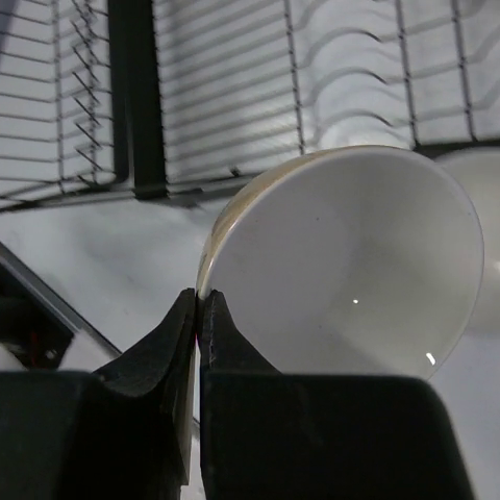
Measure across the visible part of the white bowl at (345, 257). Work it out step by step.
True size ~ 10.0 cm
Edge pixels: (203, 255), (482, 264)
Size in pixels = sqrt((482 - 203)**2 + (264 - 255)**2) = 279 px
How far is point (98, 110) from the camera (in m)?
0.51
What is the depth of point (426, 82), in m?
0.32
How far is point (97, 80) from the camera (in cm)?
51.4
